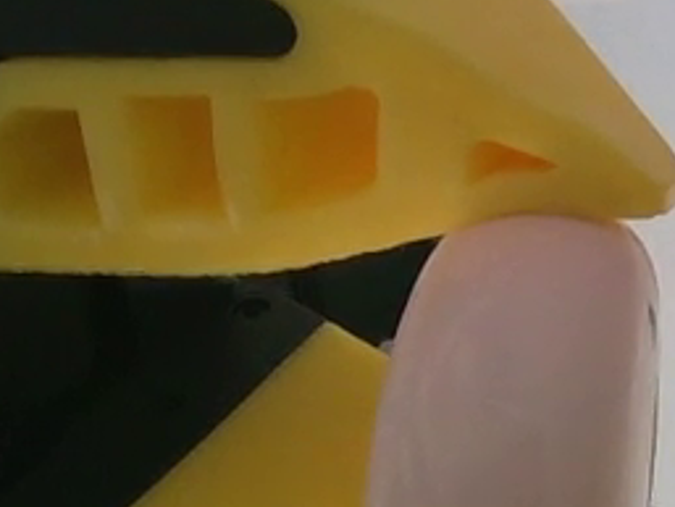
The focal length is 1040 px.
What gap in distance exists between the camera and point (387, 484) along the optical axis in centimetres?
7.9

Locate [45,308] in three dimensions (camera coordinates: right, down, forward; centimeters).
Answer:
(-3.6, 0.7, 13.7)

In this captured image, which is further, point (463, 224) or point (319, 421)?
point (319, 421)

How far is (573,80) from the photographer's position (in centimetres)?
8.5

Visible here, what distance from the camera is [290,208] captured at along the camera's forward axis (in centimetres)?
8.7

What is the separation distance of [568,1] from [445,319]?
0.754 ft

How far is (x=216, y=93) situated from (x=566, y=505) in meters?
0.04

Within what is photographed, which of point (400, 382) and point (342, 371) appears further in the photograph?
point (342, 371)

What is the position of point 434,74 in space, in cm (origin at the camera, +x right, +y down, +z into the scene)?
(0.8, -1.4, 8.0)

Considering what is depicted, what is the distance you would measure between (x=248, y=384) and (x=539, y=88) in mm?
77

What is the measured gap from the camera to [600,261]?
8.2 centimetres

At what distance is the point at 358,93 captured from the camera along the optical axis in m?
0.09

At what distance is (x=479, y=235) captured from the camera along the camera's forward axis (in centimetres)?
8.4

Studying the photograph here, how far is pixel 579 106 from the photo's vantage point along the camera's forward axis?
0.08 metres

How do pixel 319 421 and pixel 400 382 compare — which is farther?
pixel 319 421

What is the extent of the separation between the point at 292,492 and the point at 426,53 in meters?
0.07

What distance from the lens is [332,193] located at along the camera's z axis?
87 mm

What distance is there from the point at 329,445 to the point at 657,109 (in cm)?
14.6

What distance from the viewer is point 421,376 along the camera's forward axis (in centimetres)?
8.0

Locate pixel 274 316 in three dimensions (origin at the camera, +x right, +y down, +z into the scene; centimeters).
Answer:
(-0.9, 0.9, 16.1)
